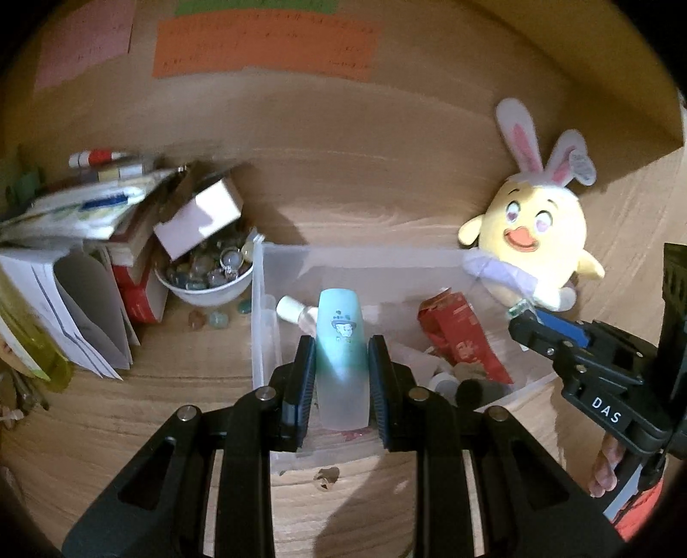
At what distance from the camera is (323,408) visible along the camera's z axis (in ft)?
0.37

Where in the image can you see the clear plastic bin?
[365,258]

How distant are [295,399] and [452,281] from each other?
0.850 feet

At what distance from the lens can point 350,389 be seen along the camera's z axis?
111 millimetres

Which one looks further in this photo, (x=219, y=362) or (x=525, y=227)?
(x=525, y=227)

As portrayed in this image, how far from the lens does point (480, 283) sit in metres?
0.29

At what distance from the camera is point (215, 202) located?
182mm

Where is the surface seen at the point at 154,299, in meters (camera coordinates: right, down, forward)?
(-0.168, 0.020, 0.190)

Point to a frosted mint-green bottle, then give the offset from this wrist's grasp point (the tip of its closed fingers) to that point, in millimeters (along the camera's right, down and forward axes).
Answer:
(341, 344), offset (-1, -4, -13)

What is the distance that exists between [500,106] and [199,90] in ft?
1.09

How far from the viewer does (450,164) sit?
0.29m

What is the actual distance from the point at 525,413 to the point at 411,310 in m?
0.18

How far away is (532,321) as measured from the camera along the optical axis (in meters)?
0.15

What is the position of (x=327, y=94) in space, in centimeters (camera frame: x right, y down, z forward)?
(-1.5, -17.2, 20.6)

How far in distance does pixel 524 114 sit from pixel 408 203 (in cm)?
20.4

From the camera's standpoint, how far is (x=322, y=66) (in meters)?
0.18

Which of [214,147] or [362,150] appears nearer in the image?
[214,147]

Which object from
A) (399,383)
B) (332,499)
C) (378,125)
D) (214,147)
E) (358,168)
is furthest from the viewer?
(358,168)

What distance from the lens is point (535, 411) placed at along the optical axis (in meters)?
0.20

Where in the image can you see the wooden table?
(128, 407)
